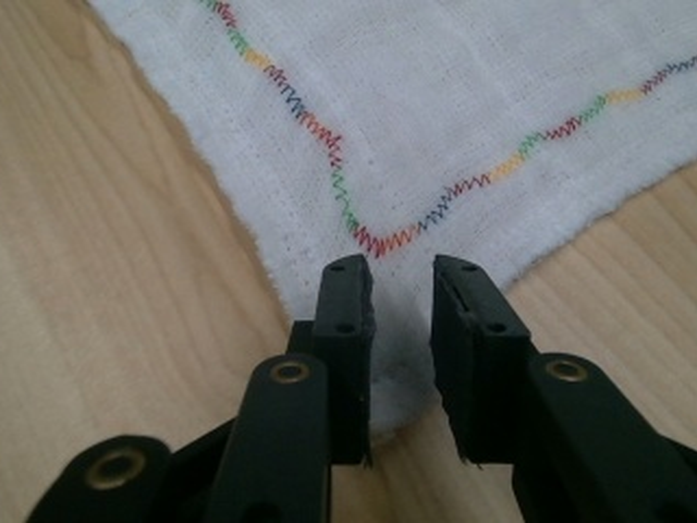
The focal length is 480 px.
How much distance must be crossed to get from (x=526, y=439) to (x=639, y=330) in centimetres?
7.1

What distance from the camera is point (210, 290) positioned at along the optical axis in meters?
0.115

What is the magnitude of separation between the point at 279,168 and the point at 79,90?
0.062 meters

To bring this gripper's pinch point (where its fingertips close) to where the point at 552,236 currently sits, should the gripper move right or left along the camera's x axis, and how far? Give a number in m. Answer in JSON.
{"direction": "right", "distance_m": 0.044}

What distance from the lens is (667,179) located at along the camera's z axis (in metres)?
0.137

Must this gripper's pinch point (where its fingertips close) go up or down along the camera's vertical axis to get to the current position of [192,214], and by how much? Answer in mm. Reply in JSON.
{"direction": "up", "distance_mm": 18}

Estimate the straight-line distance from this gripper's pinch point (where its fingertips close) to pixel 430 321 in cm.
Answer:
1.7

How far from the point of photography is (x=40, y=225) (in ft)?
0.387

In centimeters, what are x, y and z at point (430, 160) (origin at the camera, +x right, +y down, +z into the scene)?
(2.3, -2.9, 13.4)

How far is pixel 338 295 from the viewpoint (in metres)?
0.080

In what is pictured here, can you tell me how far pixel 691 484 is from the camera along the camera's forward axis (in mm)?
46

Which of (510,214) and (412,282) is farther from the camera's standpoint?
(510,214)

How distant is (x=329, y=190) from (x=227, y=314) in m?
0.042

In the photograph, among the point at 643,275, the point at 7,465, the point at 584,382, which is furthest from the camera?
the point at 643,275

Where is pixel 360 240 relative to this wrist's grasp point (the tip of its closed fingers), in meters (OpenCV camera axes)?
(-0.008, -0.012, 0.011)

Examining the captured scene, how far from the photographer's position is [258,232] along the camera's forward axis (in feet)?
0.398

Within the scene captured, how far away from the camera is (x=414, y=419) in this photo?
0.103 meters

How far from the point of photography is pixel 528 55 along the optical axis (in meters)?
0.152

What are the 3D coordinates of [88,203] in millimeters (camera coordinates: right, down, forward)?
(-66, -15, 121)

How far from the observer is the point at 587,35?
0.517 ft

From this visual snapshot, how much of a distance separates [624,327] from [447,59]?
0.094m

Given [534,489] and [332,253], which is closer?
[534,489]

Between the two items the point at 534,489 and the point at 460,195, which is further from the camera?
the point at 460,195

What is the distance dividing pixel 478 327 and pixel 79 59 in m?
0.137

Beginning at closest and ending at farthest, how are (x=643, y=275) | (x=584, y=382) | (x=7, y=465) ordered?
(x=584, y=382) < (x=7, y=465) < (x=643, y=275)

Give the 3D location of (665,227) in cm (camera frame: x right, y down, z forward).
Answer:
(8.9, -1.0, 13.1)

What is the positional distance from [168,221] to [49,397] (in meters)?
0.048
